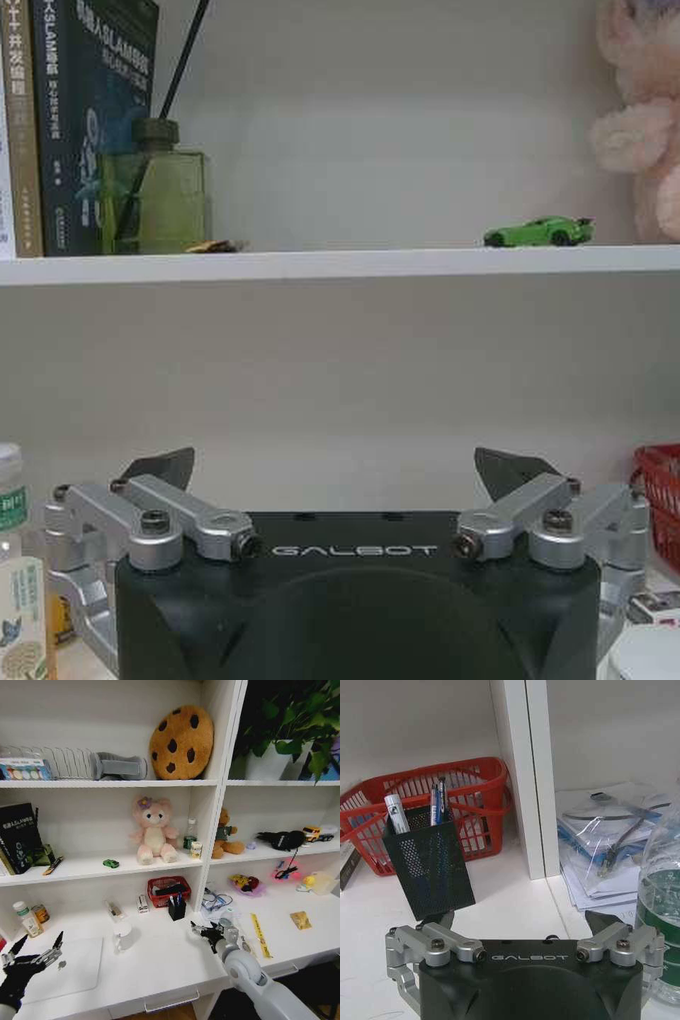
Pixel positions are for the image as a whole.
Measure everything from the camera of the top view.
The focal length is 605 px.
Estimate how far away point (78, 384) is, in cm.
65.5
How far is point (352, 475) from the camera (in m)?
0.686
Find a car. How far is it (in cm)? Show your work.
Pixel: (540, 231)
Edge pixels: (488, 231), (593, 231)
Size in pixels = 593 - 488 = 105 px
Physical size ≈ 7.9 cm
Depth = focal length × physical size / size in pixels = 605 × 7.9 / 105 = 45.5 cm
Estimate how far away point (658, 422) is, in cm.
70.7
